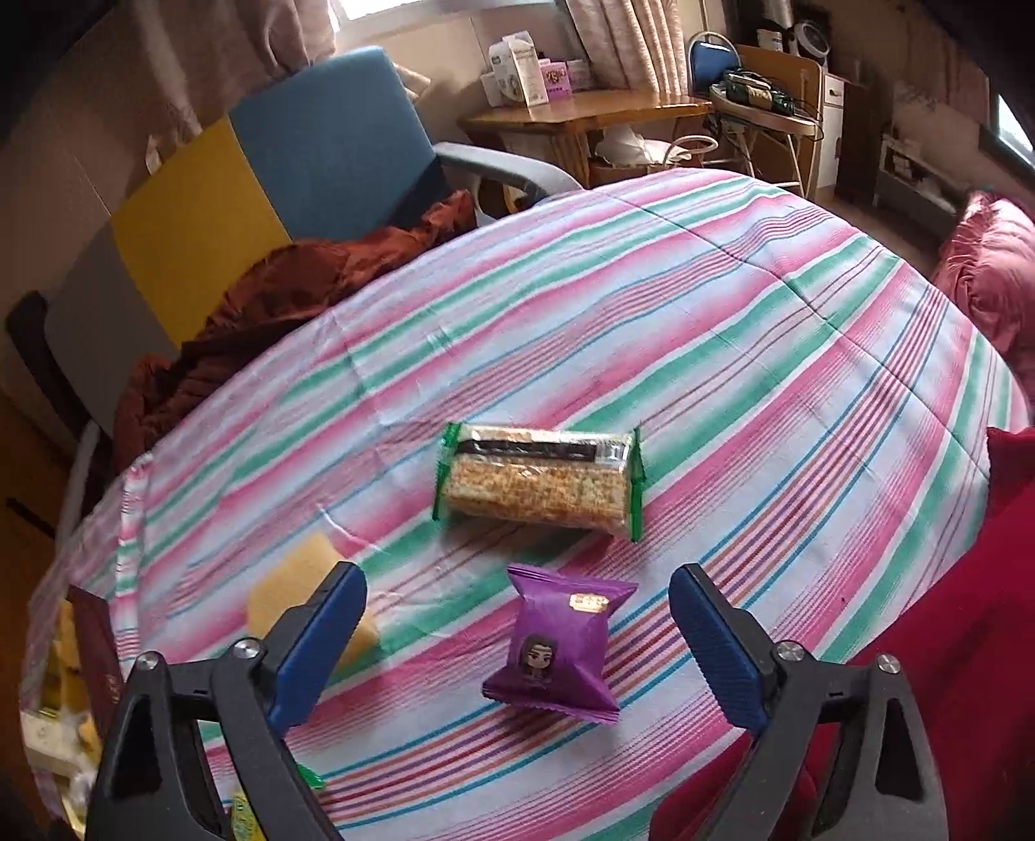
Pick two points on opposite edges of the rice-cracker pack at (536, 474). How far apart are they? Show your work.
True span ≈ 10.9 cm
Edge pixels: (436, 466), (644, 484)
Apparent span = √((644 - 436)² + (484 - 466)²) = 209 px
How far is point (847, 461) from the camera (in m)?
0.169
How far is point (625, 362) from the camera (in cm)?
24.2
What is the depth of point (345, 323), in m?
0.342
